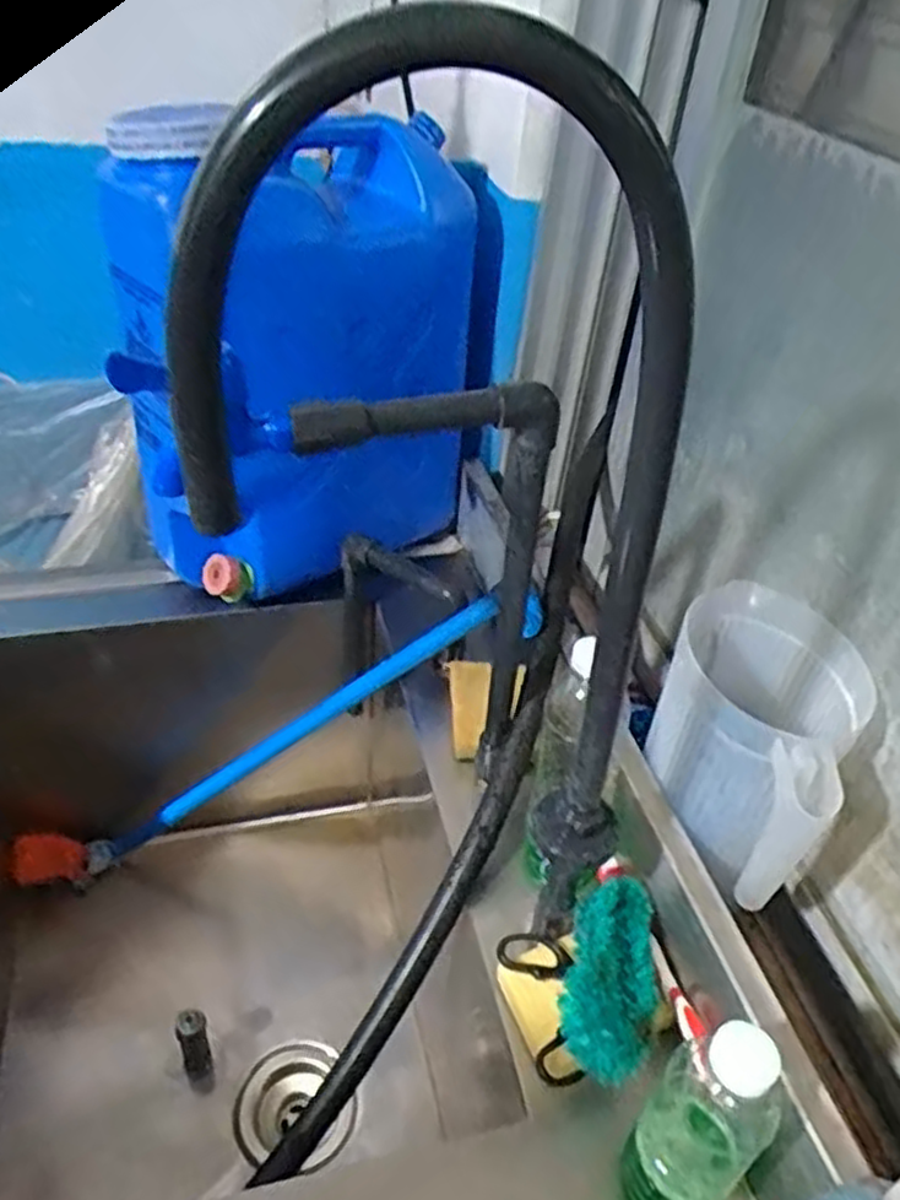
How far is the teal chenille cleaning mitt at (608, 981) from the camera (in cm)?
56.3
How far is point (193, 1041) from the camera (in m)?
0.858
